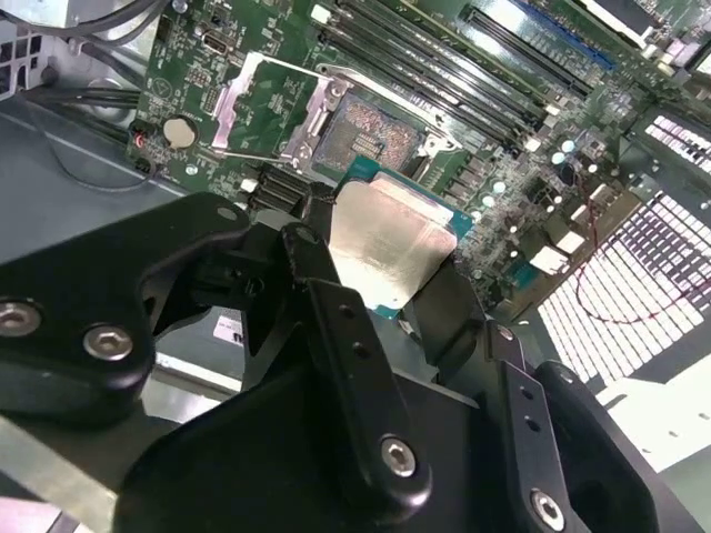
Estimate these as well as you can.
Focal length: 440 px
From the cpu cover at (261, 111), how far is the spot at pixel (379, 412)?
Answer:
25.6 cm
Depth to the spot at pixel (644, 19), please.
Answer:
19.0 cm
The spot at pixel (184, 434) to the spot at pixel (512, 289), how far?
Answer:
33.0 cm
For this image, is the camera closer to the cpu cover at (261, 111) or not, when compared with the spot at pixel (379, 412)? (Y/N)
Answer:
N
